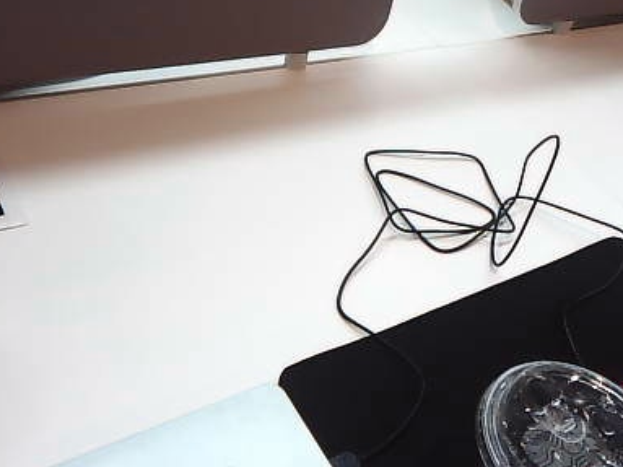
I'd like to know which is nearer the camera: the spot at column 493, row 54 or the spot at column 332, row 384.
The spot at column 332, row 384 is the nearer one.
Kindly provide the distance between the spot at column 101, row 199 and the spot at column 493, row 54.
About 21in, straight-line.
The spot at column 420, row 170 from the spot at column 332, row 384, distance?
I get 11in.
